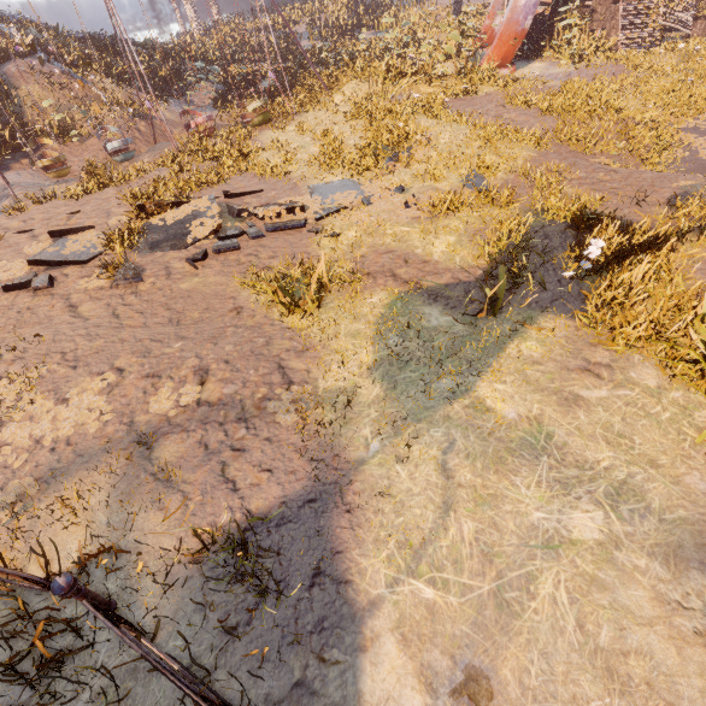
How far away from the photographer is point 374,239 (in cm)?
860

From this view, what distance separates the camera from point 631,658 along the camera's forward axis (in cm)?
306

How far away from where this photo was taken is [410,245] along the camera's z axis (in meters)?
8.10

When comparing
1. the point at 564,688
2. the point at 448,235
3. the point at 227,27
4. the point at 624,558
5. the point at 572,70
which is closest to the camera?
the point at 564,688

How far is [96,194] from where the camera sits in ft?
43.5

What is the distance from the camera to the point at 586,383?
5.02 m

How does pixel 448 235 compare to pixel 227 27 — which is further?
pixel 227 27

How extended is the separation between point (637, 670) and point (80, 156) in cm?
2440

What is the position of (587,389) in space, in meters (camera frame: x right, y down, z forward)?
(3.01, 0.47, 4.95)

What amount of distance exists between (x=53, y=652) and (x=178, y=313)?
5440 mm

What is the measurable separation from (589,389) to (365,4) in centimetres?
4979

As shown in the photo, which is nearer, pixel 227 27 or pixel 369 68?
pixel 369 68

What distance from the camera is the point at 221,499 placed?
14.0 ft

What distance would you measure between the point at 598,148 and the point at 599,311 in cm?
878

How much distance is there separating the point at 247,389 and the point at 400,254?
420cm

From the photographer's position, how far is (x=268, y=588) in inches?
141

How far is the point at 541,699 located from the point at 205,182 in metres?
14.0

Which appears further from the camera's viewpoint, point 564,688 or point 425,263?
point 425,263

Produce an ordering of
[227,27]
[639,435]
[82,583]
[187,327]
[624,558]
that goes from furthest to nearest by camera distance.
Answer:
[227,27]
[187,327]
[639,435]
[82,583]
[624,558]

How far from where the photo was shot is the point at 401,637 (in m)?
3.37

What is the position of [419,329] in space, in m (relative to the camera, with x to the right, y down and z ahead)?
(1.01, -0.35, 5.81)

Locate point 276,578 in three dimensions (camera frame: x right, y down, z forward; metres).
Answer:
(-0.74, 2.17, 3.71)

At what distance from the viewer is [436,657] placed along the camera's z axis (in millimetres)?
3261
